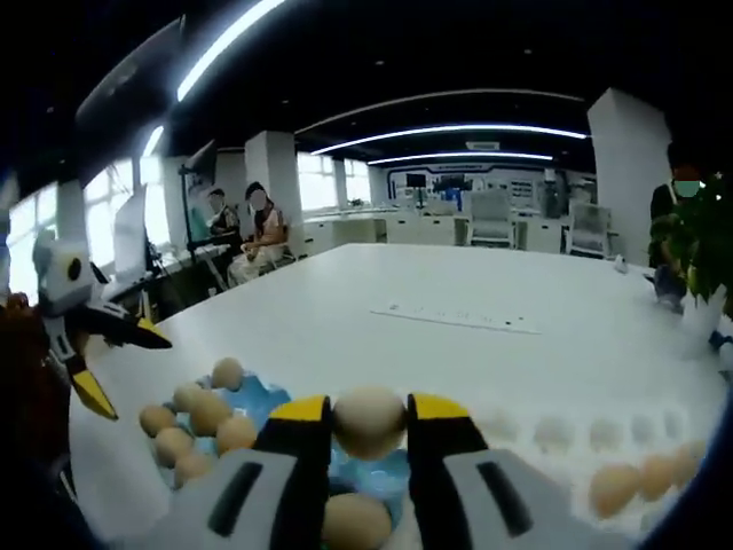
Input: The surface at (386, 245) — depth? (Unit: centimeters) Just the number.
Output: 101
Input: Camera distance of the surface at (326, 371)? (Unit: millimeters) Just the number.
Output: 281
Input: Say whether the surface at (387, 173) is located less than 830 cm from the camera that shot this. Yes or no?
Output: yes
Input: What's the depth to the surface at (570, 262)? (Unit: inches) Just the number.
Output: 23
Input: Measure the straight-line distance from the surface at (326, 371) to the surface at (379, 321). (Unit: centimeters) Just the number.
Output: 14
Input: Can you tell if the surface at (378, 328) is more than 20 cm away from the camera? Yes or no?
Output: yes
